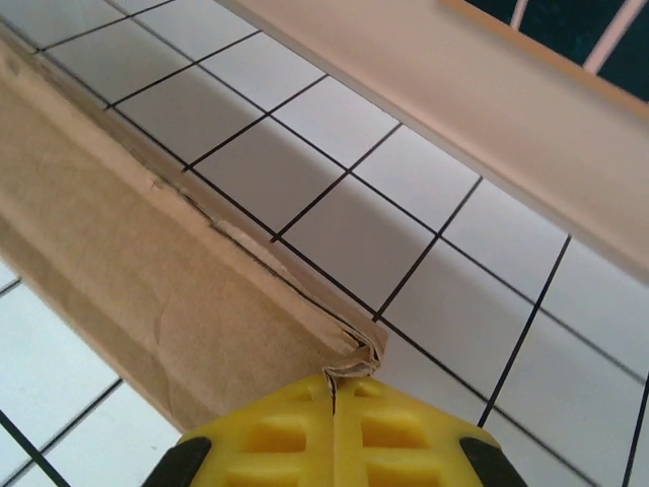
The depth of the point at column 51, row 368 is 24.0 centimeters.
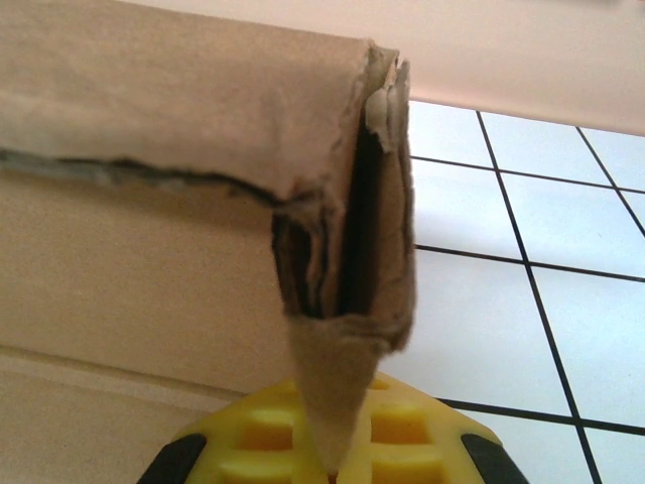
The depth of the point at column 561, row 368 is 20.6 centimeters.
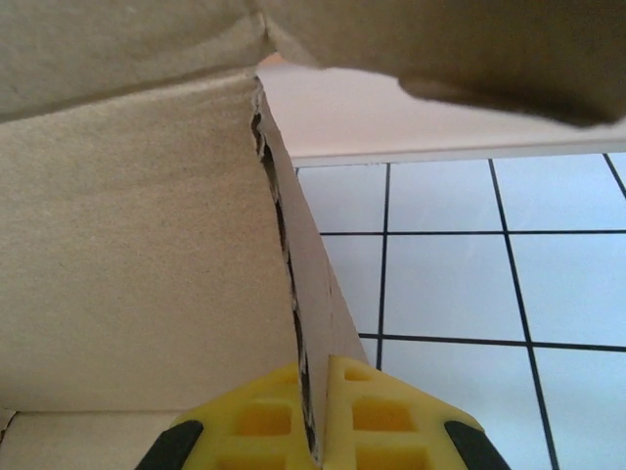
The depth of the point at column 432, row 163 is 39.4 centimeters.
